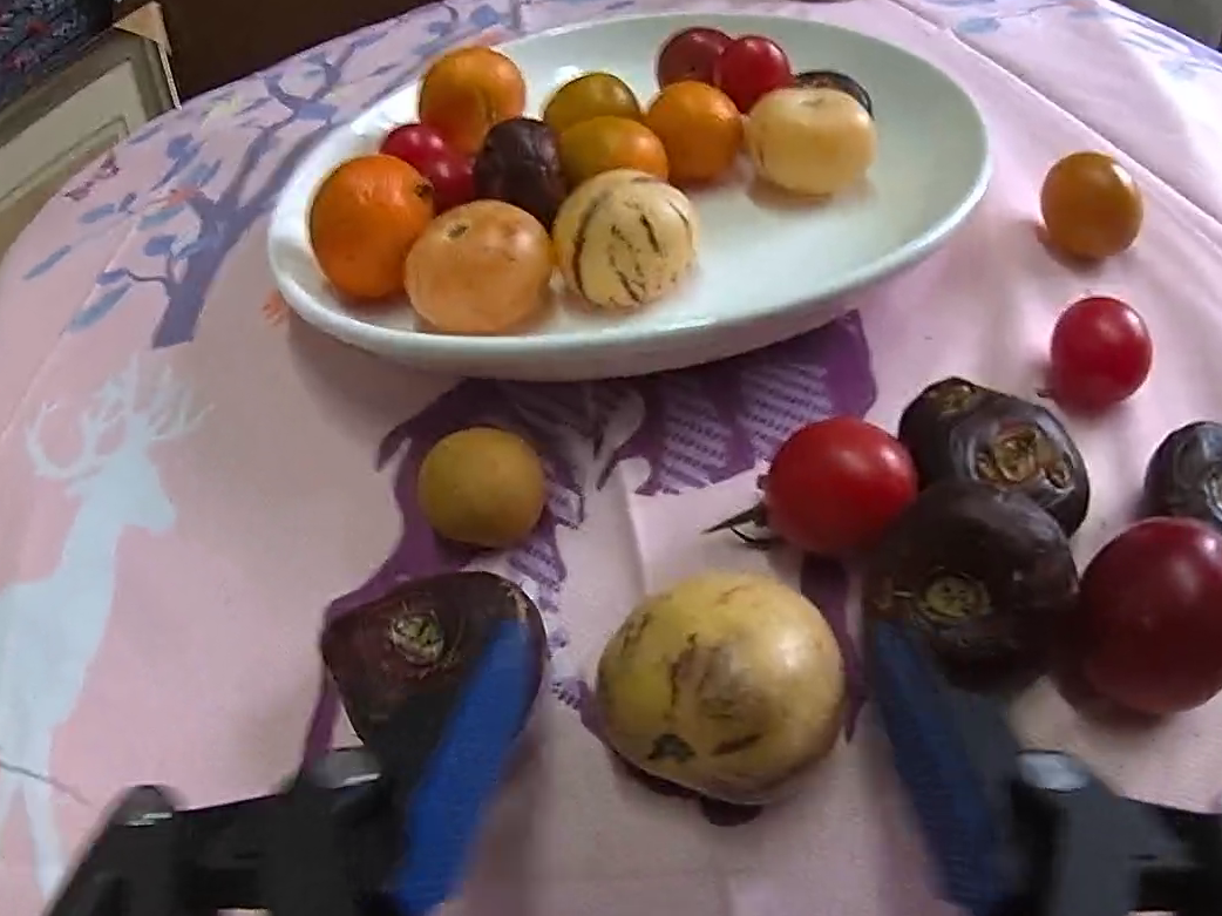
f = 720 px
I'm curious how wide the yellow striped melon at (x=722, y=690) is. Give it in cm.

3.9

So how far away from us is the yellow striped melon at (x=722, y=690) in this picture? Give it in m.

0.102

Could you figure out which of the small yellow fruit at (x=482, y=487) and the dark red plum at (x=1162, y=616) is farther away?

small yellow fruit

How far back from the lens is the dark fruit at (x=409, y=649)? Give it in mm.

123

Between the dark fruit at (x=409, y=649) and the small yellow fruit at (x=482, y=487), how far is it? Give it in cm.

4.0

